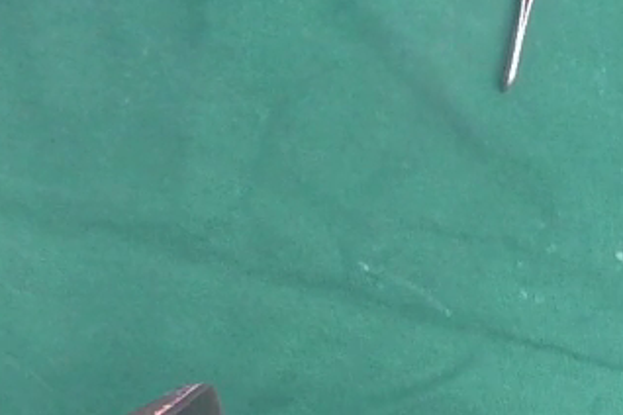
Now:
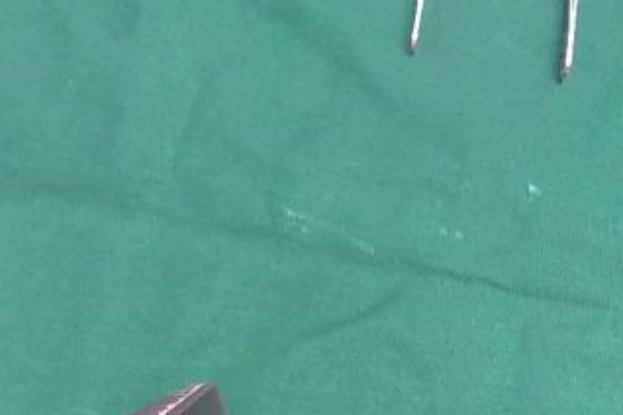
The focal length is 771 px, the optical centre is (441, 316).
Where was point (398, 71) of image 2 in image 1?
[488, 109]
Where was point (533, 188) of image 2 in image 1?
[620, 253]
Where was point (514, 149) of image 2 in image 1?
[603, 208]
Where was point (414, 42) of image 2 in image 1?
[510, 78]
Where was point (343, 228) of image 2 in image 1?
[420, 285]
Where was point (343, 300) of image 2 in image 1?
[417, 364]
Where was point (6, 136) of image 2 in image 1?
[56, 159]
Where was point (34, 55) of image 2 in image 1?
[85, 64]
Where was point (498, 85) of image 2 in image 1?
[593, 133]
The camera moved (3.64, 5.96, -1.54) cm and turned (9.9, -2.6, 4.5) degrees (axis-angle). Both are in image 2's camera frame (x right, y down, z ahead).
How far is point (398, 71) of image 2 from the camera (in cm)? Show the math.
Match in image 1: (488, 109)
Lens distortion: small
Without the rotation = (488, 109) rotated by (-9.9, 2.6, -4.5) degrees = (510, 242)
Shift in y = 242 − 71 = 171 px
Pixels from centre = 242 − 316 = -74 px
Depth = (focal length × move down − pixels from centre × move ahead) / shift = (771 × 5.96 − (-74) × (-1.54)) / 171 = (4595.16 − 113.96) / 171 = 4481.2 / 171 = 26.2 cm
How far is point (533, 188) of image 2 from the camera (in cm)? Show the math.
Match in image 1: (620, 253)
Lens distortion: small
Without the rotation = (620, 253) rotated by (-9.9, 2.6, -4.5) degrees = (657, 371)
Shift in y = 371 − 188 = 183 px
Pixels from centre = 371 − 316 = 55 px
Depth = (focal length × move down − pixels from centre × move ahead) / shift = (771 × 5.96 − 55 × (-1.54)) / 183 = (4595.16 − (-84.7)) / 183 = 4679.86 / 183 = 25.6 cm
